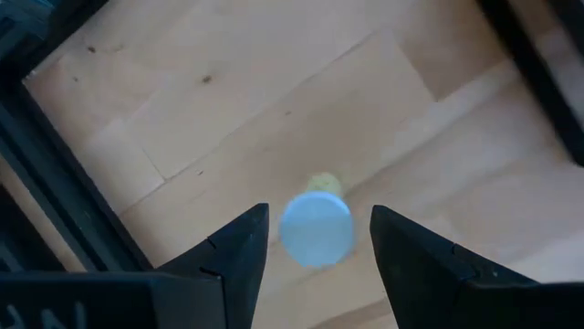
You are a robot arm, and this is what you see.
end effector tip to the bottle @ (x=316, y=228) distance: 0.8 centimetres
